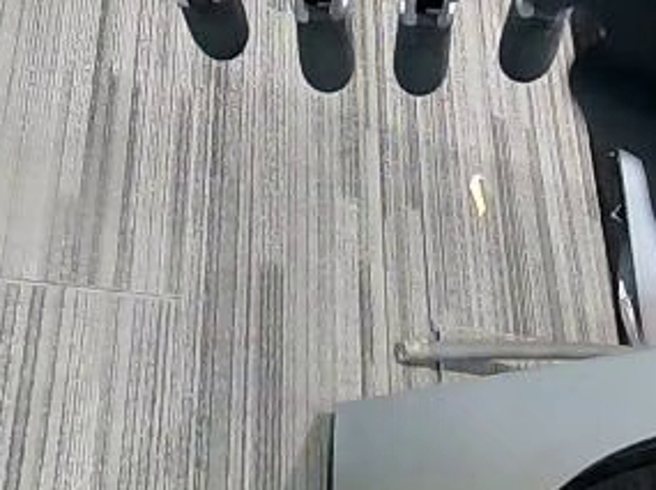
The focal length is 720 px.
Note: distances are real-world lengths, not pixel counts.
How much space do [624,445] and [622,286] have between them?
68.8cm

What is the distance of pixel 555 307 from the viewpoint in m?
1.025

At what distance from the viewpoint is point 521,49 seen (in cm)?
16.3

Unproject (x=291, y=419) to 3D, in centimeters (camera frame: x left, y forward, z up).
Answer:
(3.6, 75.0, -17.6)

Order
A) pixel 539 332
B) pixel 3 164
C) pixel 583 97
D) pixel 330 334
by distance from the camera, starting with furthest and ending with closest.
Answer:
pixel 539 332 > pixel 330 334 > pixel 3 164 > pixel 583 97

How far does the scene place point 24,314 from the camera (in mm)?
632

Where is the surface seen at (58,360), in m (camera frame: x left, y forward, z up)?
(0.226, 0.640, -0.096)

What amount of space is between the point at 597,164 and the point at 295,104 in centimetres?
56.7

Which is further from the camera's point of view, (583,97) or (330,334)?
(330,334)

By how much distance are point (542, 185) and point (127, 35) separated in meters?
0.635

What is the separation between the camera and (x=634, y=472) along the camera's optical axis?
1.292 ft

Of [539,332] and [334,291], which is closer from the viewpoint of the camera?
[334,291]

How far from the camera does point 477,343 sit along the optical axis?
3.008ft

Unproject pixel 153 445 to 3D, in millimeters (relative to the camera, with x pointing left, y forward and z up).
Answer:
(153, 670, -176)

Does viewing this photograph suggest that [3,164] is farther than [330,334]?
No

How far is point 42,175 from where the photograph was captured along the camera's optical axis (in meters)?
0.666

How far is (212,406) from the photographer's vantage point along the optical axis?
0.708 meters

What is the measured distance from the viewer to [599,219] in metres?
1.123

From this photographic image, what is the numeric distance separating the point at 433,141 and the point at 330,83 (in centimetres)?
77.4

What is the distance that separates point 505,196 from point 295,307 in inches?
15.50

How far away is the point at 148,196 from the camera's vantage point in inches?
28.15

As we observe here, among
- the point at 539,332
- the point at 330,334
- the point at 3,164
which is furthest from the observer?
the point at 539,332

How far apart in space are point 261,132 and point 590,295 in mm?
585
